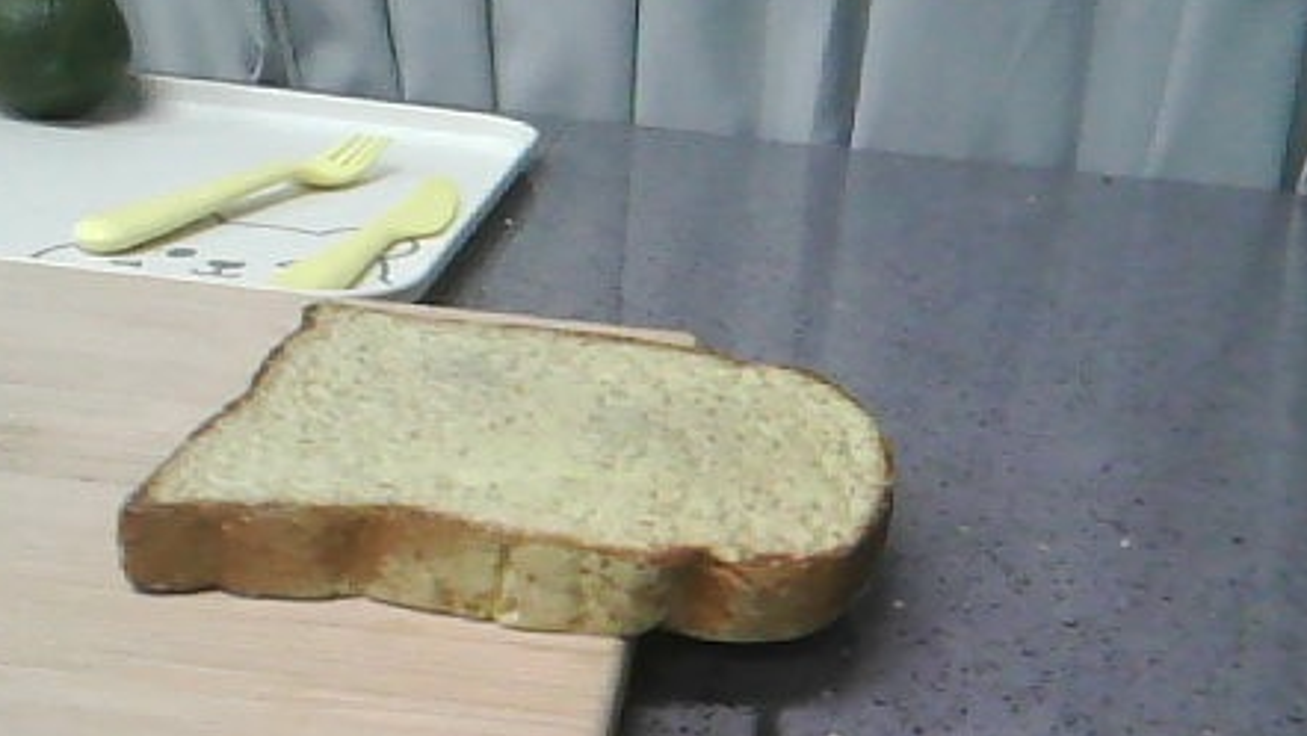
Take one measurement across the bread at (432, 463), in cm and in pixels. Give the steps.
Physical size ≈ 14.0 cm
Edge pixels: (187, 439), (887, 510)
Size in pixels = √((887 - 187)² + (510 - 439)²) = 704 px
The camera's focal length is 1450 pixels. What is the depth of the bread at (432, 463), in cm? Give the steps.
Distance = focal length × physical size / size in pixels = 1450 × 14.0 / 704 = 28.8 cm
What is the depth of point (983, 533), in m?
0.362
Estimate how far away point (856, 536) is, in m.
0.283
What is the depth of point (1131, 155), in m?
0.736
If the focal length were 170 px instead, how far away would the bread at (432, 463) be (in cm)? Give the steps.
Distance = focal length × physical size / size in pixels = 170 × 14.0 / 704 = 3.4 cm
